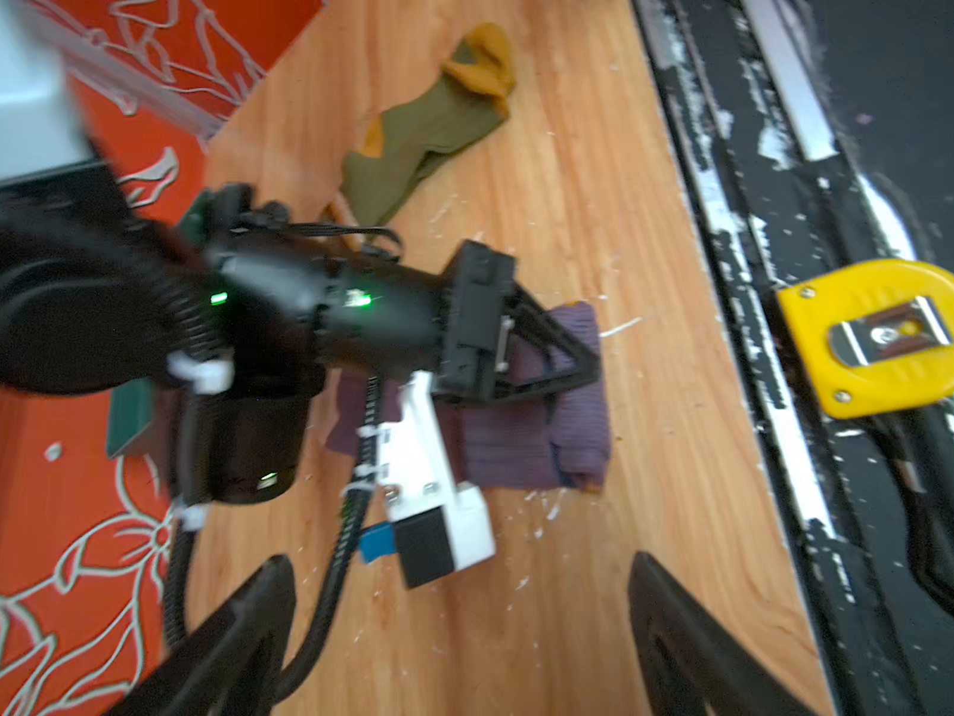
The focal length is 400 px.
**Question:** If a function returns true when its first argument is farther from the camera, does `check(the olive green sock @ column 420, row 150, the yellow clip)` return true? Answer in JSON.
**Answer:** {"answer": "yes"}

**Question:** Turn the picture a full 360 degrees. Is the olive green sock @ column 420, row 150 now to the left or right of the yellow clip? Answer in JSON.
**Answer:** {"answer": "left"}

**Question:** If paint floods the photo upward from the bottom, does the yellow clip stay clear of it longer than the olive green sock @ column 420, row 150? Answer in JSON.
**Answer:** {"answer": "no"}

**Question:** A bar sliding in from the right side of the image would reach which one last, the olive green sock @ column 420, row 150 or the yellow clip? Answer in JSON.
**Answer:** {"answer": "the olive green sock"}

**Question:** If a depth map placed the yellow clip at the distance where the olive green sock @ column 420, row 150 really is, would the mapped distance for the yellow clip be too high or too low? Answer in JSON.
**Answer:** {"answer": "too high"}

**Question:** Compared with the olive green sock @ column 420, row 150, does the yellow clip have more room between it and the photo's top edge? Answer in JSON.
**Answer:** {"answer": "yes"}

